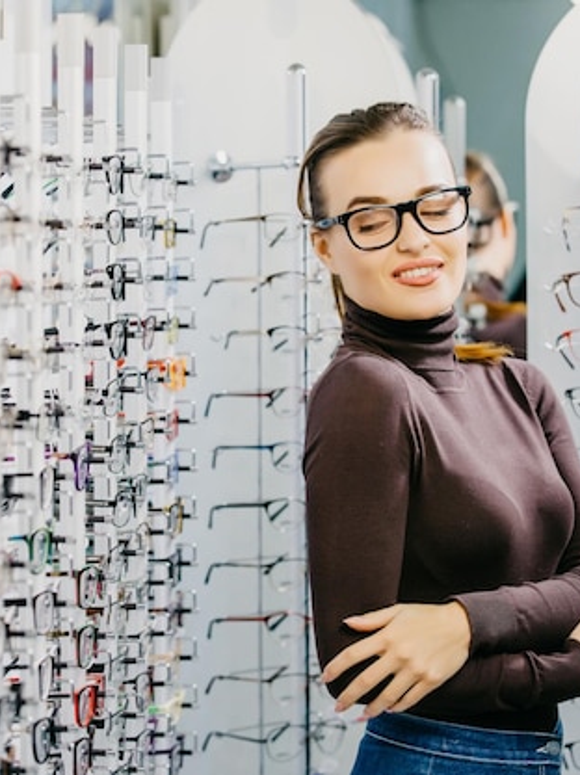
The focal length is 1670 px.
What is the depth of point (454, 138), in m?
5.324
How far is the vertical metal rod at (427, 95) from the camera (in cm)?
427.3
